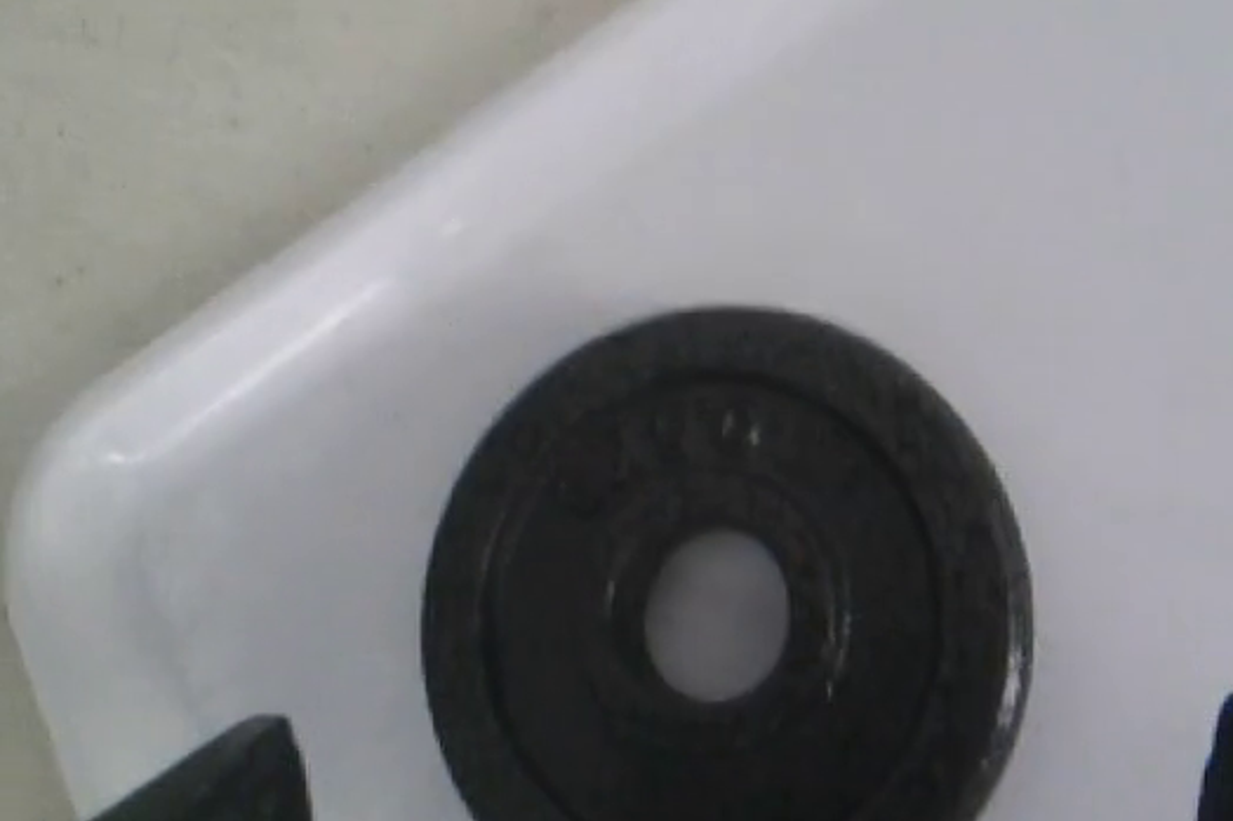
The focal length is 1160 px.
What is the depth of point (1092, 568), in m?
0.176
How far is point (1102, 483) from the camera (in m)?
0.177
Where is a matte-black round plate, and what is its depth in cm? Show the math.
Location: (556, 643)
Edge pixels: (422, 632), (1031, 632)
Size in pixels = 1031 - 422 = 609 px
True size: about 9.0 cm
Depth = focal length * true size / size in pixels = 1160 * 9.0 / 609 = 17.1 cm
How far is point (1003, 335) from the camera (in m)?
0.183
